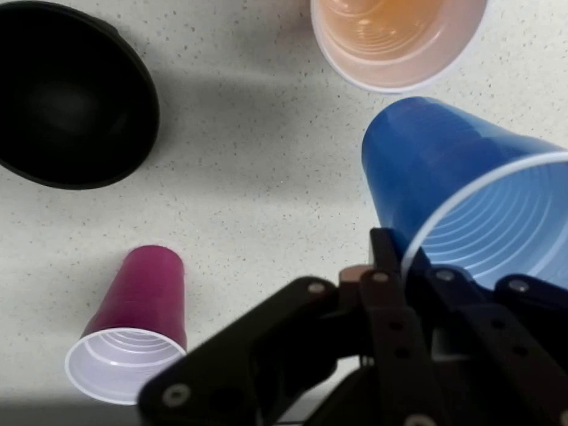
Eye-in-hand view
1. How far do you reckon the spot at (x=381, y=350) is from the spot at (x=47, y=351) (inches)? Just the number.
20.3
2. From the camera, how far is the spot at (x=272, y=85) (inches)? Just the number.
13.9
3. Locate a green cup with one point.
can't see any green cup
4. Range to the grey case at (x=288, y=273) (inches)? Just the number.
no grey case in this image
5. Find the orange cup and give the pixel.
(x=402, y=56)
